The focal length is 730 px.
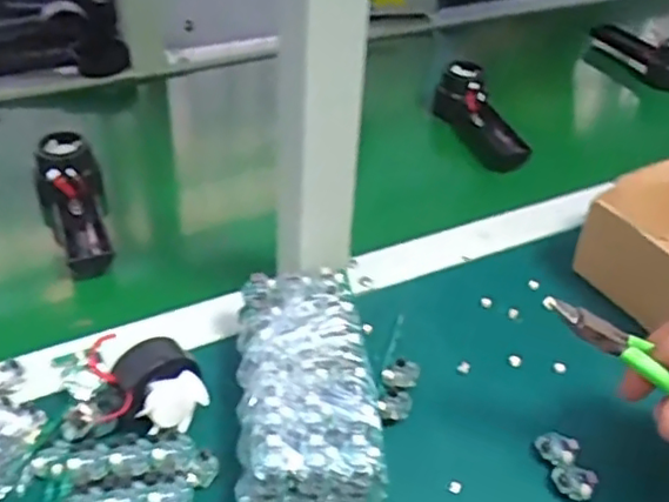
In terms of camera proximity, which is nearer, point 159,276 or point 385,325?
point 385,325

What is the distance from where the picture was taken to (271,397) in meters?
0.423

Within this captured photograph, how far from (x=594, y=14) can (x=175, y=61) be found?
685 mm

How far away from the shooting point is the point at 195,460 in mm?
434

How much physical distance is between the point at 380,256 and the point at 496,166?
0.685 feet

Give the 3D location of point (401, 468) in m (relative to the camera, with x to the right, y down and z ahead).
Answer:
(0.041, 0.132, 0.442)

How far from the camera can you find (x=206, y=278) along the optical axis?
107.1cm

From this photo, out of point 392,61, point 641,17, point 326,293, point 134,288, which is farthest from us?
point 641,17

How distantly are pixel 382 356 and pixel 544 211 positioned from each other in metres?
0.248

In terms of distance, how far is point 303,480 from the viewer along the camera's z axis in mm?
397

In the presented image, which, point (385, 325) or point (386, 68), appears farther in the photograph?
point (386, 68)

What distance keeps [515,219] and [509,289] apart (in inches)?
4.31

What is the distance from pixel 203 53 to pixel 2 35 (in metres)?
0.222

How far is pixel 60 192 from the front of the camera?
0.614 m

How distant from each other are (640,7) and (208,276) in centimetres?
87.8

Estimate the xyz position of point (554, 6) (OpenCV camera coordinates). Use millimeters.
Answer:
(339, -378, 1124)

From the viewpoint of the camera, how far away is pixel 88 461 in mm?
411

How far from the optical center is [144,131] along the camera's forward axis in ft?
2.964

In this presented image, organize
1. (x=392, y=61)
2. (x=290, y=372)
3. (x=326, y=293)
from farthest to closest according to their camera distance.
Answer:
(x=392, y=61)
(x=326, y=293)
(x=290, y=372)

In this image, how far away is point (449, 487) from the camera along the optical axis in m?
0.438

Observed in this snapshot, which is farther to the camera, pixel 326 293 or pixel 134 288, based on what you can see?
pixel 134 288

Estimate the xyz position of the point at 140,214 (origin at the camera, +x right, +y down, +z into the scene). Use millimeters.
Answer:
(-270, -51, 1005)

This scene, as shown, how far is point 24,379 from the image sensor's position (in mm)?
477
